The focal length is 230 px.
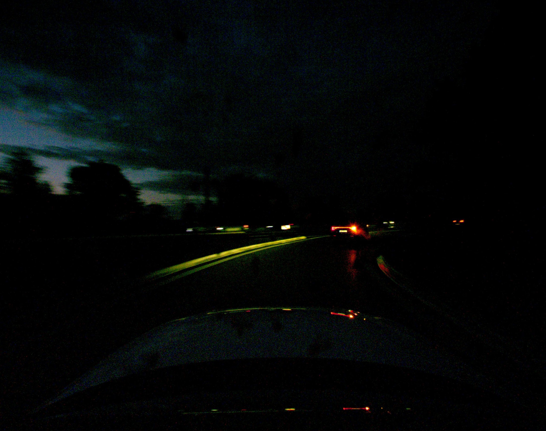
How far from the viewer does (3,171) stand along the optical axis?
3257 cm

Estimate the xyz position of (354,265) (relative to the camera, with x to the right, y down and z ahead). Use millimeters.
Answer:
(2836, 1756, 7828)

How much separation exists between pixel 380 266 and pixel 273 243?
26.3 feet

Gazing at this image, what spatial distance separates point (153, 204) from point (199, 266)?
4798cm

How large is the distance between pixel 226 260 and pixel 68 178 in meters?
40.5

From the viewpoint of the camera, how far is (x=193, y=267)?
24.1 feet

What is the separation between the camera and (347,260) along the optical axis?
8.86m

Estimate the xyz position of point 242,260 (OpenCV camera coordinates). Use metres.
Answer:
(-1.19, 1.77, 8.84)

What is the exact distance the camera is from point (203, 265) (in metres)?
7.75

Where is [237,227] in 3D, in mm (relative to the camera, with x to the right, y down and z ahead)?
(-5154, 1789, 32539)

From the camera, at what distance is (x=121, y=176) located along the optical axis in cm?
3872

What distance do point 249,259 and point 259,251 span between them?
2.25 meters

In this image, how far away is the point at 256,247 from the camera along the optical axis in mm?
12686

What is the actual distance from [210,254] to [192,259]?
1.33 metres

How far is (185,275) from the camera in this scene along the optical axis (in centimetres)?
633

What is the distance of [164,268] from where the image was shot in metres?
6.64

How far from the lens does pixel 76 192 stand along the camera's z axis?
36079 mm
